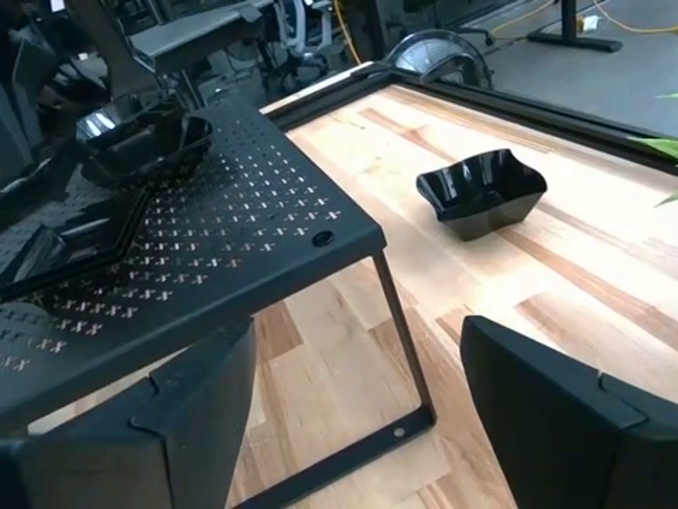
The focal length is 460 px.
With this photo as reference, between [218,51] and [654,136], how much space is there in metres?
0.99

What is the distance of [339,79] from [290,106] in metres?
0.11

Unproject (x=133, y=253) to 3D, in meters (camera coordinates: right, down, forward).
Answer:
(-0.103, 0.000, 0.224)

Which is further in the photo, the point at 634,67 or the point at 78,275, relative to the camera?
the point at 634,67

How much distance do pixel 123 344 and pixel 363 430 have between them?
152mm

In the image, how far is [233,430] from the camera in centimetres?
8.7

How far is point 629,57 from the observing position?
270.2 centimetres

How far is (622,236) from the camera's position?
0.33 metres

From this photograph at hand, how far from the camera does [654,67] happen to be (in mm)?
2507

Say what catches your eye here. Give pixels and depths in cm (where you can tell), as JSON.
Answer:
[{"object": "wavy-rimmed plate", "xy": [146, 142], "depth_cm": 27.8}, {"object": "square plate", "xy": [75, 245]}]

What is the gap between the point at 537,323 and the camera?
293mm

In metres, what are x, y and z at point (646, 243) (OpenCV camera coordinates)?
(0.211, -0.007, 0.320)

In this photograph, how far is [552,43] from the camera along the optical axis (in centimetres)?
328.9

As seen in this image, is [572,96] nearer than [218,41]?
No

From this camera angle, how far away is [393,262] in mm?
384

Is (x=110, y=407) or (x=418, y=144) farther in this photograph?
(x=418, y=144)

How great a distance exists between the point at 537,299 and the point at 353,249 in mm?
182

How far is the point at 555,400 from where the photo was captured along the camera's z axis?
2.83 inches
